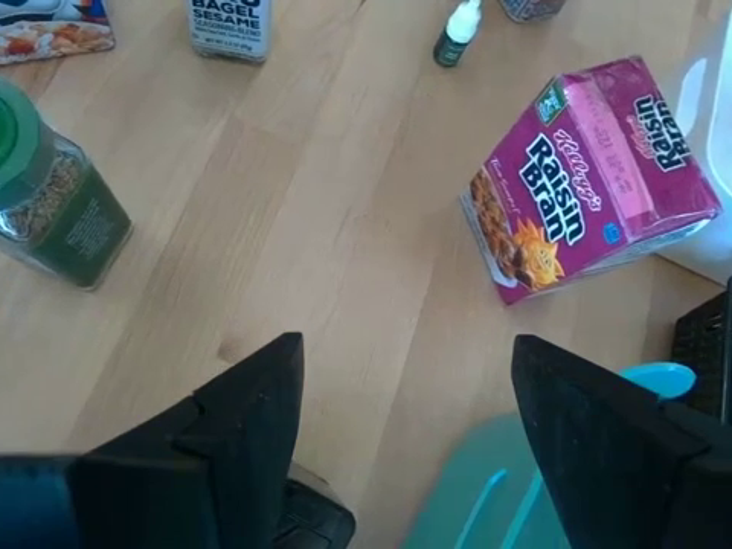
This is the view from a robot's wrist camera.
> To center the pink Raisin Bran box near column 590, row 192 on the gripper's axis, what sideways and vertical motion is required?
Right 7.5 cm; up 1.8 cm
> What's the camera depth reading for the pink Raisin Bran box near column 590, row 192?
18.8 cm
